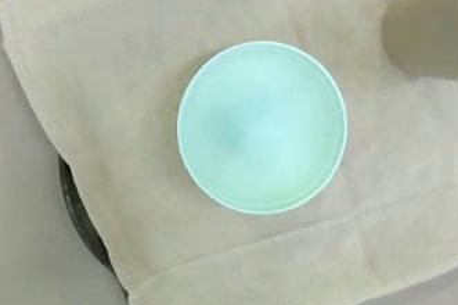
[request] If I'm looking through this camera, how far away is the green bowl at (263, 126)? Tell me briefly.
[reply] In this image, the depth of the green bowl at (263, 126) is roughly 0.36 m.
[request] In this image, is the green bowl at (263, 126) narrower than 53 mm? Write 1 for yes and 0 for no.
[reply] 0
